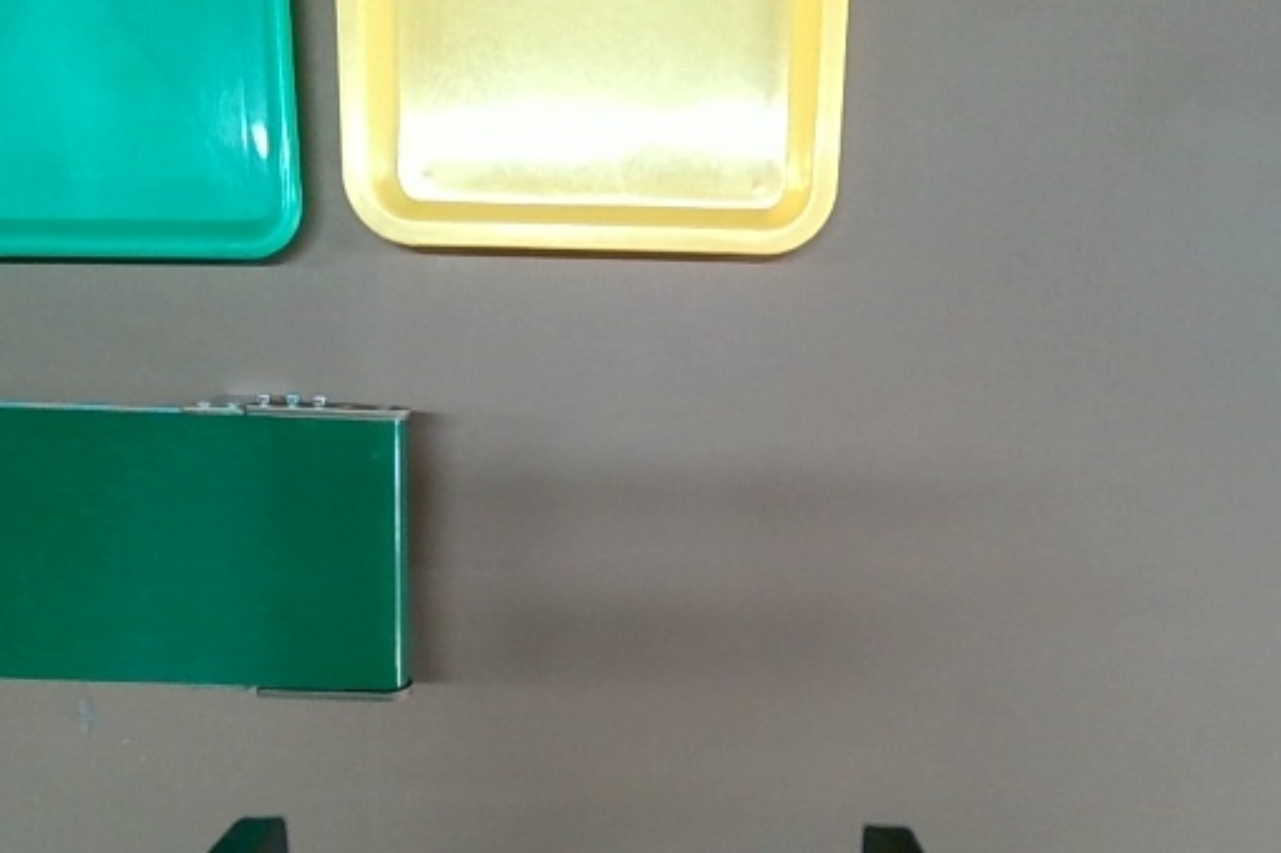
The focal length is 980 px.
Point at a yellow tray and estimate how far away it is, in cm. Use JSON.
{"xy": [587, 69], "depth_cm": 53.2}
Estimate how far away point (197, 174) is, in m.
0.539
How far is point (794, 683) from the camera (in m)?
0.605
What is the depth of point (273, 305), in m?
0.555
